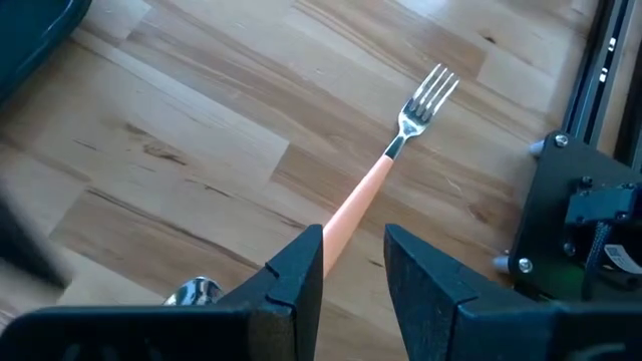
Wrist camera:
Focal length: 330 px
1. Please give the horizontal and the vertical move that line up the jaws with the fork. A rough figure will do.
About 67 mm to the right and 16 mm up.
